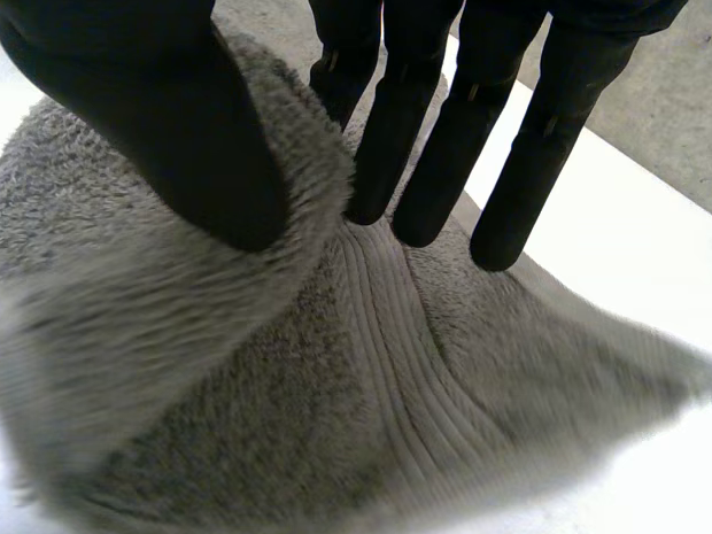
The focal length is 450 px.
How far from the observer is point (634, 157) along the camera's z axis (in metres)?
0.613

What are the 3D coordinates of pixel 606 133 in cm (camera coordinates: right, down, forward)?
(35.2, -18.7, 63.0)

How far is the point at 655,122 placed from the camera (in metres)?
0.589

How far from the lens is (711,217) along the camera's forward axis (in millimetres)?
530

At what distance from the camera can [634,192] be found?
455 millimetres

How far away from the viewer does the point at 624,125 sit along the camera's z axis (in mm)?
613

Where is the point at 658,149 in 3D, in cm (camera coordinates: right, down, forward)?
(40.0, -15.5, 59.3)

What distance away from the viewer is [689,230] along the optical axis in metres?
0.442

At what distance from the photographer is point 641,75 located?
0.588 meters

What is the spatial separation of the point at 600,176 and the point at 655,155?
22.4 cm

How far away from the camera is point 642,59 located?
583mm

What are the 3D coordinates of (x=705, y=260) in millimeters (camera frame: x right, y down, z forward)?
(308, -6, 396)

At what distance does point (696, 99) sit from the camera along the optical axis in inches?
21.84
